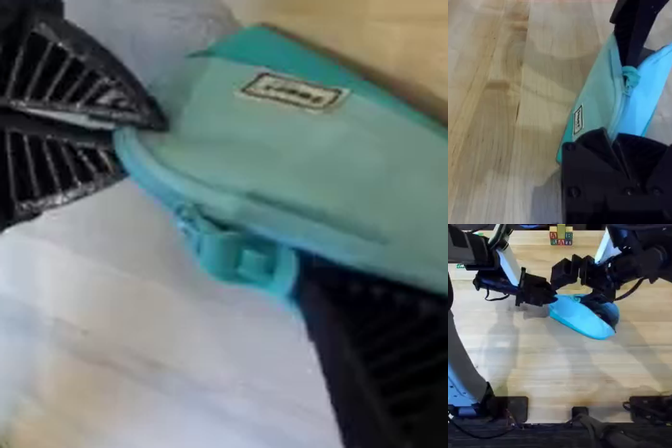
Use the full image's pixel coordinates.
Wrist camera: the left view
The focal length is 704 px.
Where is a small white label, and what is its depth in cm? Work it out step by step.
Position in the image: (287, 93)
Endpoints: (248, 82), (339, 101)
Apparent span = √((339 - 248)² + (101 - 82)²) = 93 px
True span ≈ 3.2 cm
Depth = focal length · true span / apparent span = 704 · 3.2 / 93 = 24.2 cm
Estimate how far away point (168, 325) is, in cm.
36.6
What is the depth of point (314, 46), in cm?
28.0
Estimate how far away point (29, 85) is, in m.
0.244
